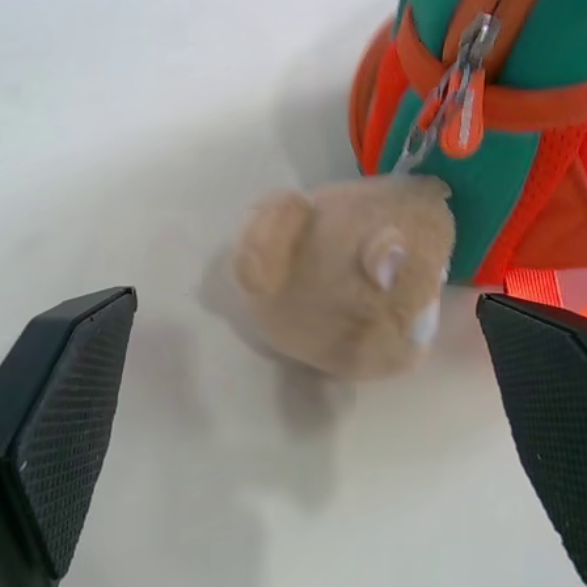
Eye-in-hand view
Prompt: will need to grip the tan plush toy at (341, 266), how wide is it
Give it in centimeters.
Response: 6

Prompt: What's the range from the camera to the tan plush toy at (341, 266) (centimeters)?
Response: 14

